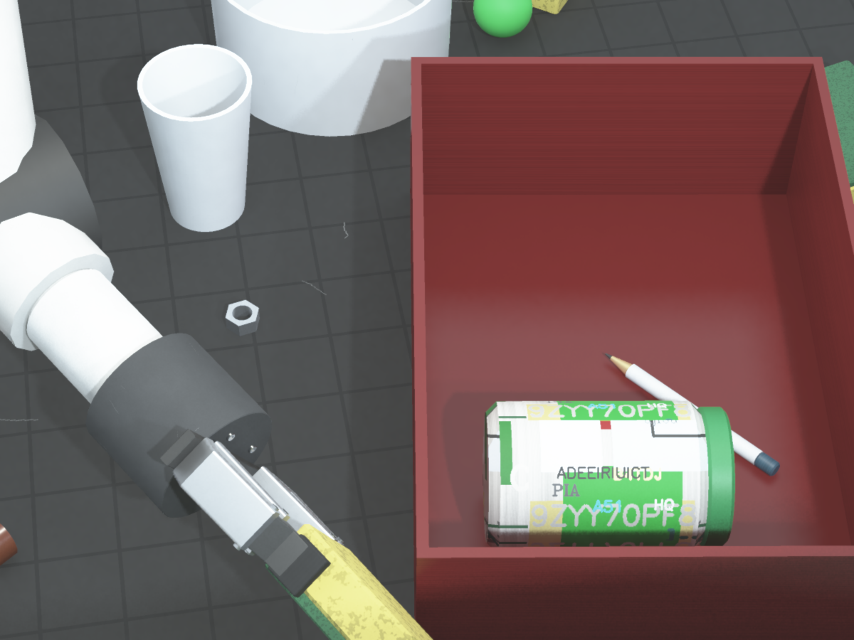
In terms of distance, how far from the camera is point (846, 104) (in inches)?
53.20

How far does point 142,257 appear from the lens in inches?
51.14

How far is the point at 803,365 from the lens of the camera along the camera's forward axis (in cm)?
124.1

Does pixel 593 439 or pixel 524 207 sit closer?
pixel 593 439

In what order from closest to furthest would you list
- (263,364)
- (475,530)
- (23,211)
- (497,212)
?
(23,211), (475,530), (263,364), (497,212)

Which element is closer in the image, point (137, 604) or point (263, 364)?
point (137, 604)

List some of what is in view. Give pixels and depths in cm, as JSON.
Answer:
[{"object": "cup", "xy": [203, 144], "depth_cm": 124.4}]

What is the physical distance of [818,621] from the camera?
105.1cm

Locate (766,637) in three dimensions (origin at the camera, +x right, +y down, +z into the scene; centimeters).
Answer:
(18.2, 17.0, 106.2)

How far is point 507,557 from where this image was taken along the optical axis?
100.3cm

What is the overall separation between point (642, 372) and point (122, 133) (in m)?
0.410

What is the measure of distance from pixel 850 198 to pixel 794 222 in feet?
0.456

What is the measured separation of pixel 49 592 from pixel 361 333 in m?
0.261

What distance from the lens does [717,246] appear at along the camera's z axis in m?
1.307

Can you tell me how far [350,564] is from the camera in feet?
3.278

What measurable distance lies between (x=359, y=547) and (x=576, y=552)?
0.186 meters

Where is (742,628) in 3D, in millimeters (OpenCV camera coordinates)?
(168, 164, 1056)

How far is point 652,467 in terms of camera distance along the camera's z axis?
108.7 cm
